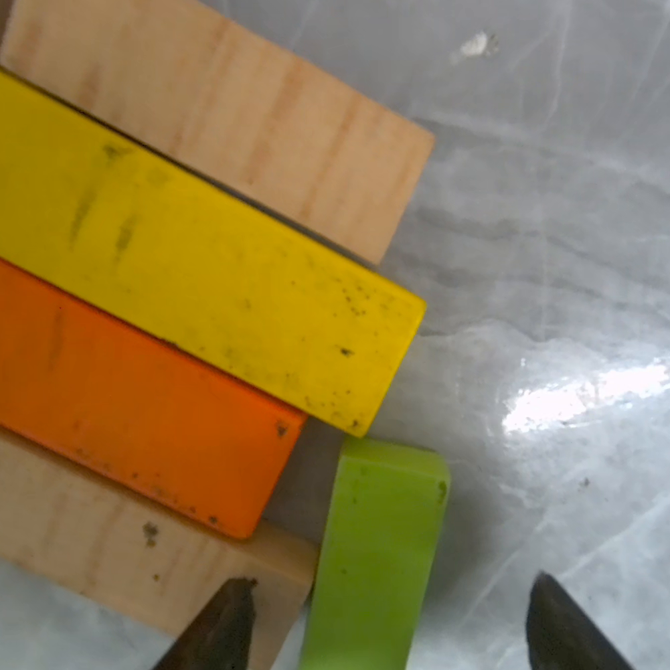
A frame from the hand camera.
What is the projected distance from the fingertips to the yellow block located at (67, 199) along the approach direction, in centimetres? 2.3 centimetres
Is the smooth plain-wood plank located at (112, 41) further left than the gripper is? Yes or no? yes
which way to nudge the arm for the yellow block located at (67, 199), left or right left
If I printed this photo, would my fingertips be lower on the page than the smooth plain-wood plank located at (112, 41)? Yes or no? yes
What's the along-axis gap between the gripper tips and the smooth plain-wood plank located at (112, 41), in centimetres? 3.1 centimetres
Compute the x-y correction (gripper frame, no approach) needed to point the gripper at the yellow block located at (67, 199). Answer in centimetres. 5.9 centimetres left; 7.4 centimetres up
